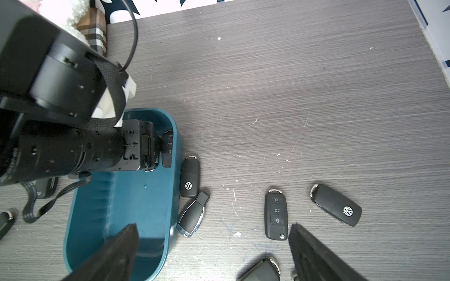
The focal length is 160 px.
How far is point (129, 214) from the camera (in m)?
0.295
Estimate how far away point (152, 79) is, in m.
0.378
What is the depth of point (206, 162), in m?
0.302
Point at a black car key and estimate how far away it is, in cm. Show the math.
Position in the image: (168, 146)
Edge pixels: (167, 131), (167, 167)
Span in pixels = 167 − 131 = 36 px
True span ≈ 6.4 cm
Distance from the camera = focal length × true span ÷ span in pixels = 160 × 6.4 ÷ 36 = 28.4 cm
